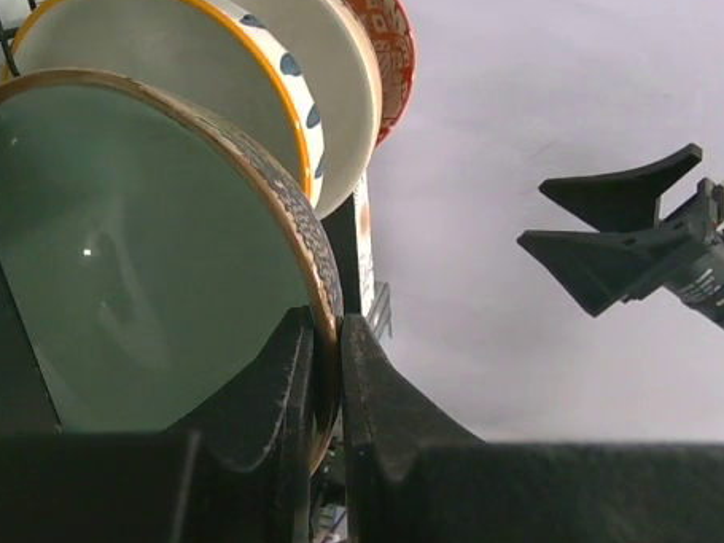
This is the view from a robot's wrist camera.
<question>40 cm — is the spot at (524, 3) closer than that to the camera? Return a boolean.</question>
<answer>False</answer>
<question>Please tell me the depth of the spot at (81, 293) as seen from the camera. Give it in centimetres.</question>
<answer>About 17.4 cm.</answer>
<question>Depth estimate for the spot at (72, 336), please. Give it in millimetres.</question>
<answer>About 176 mm.</answer>
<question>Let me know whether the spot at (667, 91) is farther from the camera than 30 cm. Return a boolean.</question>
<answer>True</answer>
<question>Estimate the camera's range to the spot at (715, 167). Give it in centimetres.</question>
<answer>Close to 65.9 cm.</answer>
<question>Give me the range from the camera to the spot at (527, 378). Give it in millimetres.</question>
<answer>872 mm.</answer>
